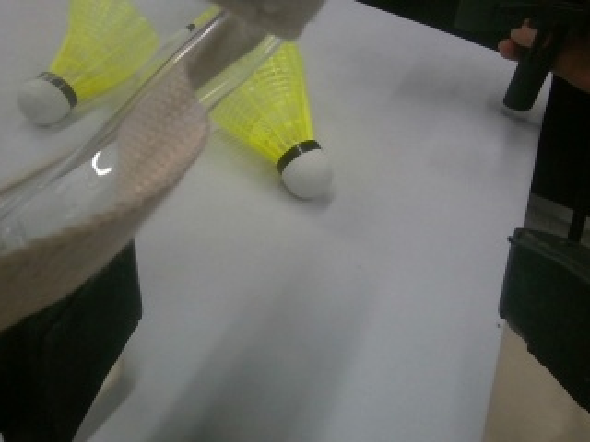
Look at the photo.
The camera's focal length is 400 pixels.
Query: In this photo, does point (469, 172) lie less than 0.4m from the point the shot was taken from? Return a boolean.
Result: true
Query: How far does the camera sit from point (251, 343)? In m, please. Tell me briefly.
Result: The range from the camera to point (251, 343) is 0.152m.
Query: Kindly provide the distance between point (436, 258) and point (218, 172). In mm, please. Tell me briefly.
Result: Point (218, 172) lies at a distance from point (436, 258) of about 124mm.
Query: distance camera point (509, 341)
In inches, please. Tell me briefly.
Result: The depth of point (509, 341) is 7.1in.
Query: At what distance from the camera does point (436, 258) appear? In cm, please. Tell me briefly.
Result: Point (436, 258) sits 20.7cm from the camera.
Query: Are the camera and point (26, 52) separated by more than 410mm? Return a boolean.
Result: false
